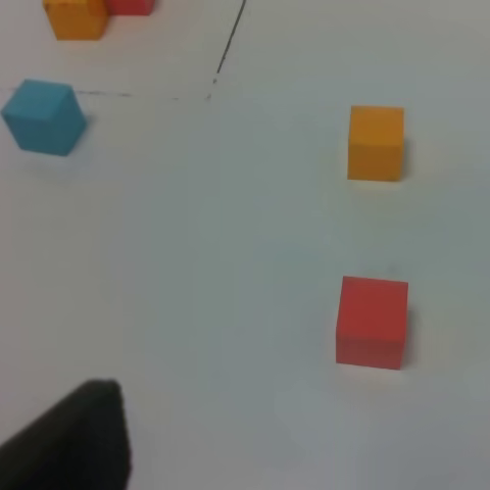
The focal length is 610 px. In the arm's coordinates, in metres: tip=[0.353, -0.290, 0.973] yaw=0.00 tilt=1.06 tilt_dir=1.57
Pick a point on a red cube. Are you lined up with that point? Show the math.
Red cube: pixel (372, 322)
Spot straight below the gripper: below the picture
Offset right in the picture ≈ 0.026 m
Offset up in the picture ≈ 0.124 m
Picture right, in the arm's axes = (cos(yaw), sin(yaw)) = (cos(0.00), sin(0.00)) = (1.000, 0.000)
Picture up, in the arm's axes = (-sin(yaw), cos(yaw)) = (0.000, 1.000)
Move = offset right * picture right + offset up * picture up = 0.026 * (1.000, 0.000) + 0.124 * (0.000, 1.000) = (0.026, 0.124) m
Target = tip + move = (0.353, -0.290) + (0.026, 0.124) = (0.379, -0.166) m
Length of the move = sqrt(0.026^2 + 0.124^2) = 0.127 m
Lined up (within 0.02 m)? 0.127 >= 0.02, so no
